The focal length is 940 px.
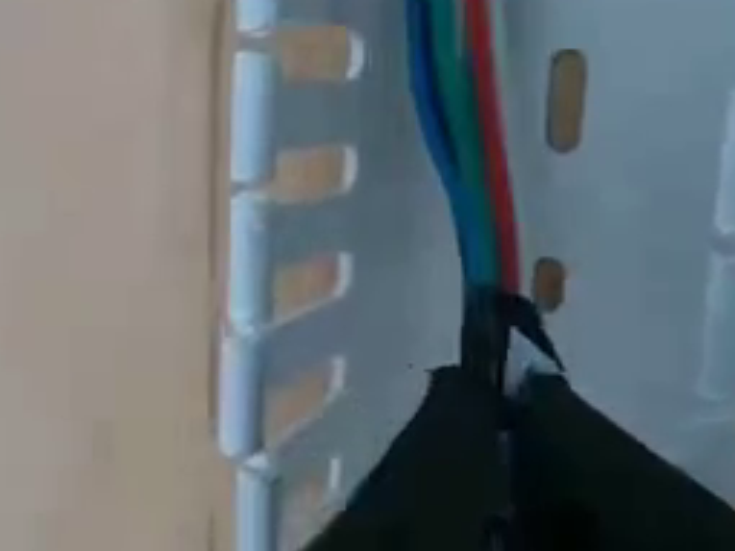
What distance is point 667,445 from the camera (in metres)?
0.13

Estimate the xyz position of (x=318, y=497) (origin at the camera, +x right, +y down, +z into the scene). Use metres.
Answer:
(-0.006, 0.030, 0.126)

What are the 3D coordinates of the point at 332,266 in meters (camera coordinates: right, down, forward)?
(-0.004, -0.001, 0.124)

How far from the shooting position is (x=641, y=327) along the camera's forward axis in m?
0.13

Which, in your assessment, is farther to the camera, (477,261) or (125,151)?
(125,151)

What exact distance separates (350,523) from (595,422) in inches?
1.22

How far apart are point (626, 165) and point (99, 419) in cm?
9.8

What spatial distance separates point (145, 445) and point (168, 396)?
10mm

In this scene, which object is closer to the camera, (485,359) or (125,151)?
(485,359)

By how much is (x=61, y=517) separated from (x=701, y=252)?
118 millimetres

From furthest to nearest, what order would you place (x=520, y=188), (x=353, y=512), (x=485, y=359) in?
(x=520, y=188) > (x=485, y=359) > (x=353, y=512)

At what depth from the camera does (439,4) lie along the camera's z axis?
120 millimetres

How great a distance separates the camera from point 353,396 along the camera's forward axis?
0.426 feet

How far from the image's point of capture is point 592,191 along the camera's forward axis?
4.99 inches

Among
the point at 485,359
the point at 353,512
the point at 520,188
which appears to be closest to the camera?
the point at 353,512

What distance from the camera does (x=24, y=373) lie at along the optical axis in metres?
0.17

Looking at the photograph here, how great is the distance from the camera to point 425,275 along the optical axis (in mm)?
136

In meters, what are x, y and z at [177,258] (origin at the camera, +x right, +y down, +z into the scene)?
(-0.030, -0.003, 0.152)

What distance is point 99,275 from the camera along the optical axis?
157 millimetres

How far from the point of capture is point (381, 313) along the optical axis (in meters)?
0.13

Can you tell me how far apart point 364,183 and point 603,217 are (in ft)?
0.11

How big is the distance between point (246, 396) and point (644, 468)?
2.08 inches

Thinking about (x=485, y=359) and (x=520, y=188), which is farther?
(x=520, y=188)
